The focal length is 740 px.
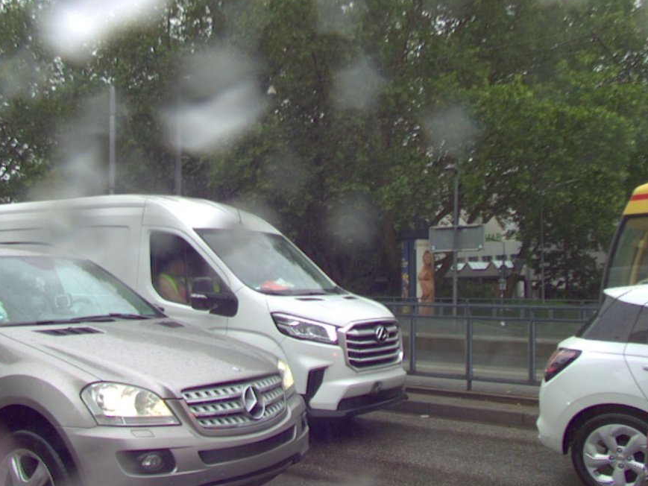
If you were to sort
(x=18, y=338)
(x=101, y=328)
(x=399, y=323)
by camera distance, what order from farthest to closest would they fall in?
1. (x=399, y=323)
2. (x=101, y=328)
3. (x=18, y=338)

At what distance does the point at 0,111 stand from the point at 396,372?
1594 inches

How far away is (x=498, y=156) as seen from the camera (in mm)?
32884

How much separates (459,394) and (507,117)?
24135 mm

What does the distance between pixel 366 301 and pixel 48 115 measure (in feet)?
140

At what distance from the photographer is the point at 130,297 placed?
213 inches

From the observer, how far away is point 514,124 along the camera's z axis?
3099 centimetres

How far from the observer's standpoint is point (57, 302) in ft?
15.9

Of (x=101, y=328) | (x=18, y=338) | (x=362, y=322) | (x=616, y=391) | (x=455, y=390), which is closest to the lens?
(x=18, y=338)

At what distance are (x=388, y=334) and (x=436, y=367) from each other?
163 inches

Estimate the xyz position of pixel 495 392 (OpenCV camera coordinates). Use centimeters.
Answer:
(190, 165, 890)

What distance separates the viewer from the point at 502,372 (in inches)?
421

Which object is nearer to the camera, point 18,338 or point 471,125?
point 18,338

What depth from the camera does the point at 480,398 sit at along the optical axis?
8905 millimetres

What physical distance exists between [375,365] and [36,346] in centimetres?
393

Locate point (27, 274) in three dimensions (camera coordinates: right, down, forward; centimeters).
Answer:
(-203, 21, 485)

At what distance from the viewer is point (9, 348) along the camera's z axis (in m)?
3.72

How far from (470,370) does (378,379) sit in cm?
315

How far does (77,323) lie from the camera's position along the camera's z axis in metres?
4.31

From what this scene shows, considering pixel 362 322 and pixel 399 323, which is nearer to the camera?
pixel 362 322

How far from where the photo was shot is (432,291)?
35349mm

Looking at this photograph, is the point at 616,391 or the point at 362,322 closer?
the point at 616,391

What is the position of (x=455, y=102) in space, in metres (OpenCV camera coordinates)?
(5.51, -5.88, 33.87)
